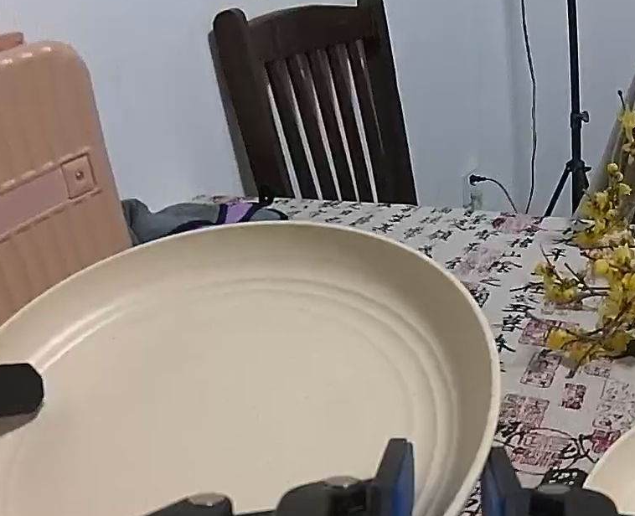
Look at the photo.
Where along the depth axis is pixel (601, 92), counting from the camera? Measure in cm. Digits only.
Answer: 156.8
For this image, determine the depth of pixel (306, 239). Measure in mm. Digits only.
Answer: 236
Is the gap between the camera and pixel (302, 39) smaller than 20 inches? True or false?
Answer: false
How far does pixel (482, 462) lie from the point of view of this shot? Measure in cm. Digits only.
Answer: 13.0
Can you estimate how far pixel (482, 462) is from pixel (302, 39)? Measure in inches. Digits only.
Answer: 36.2
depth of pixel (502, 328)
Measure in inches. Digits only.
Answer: 16.4
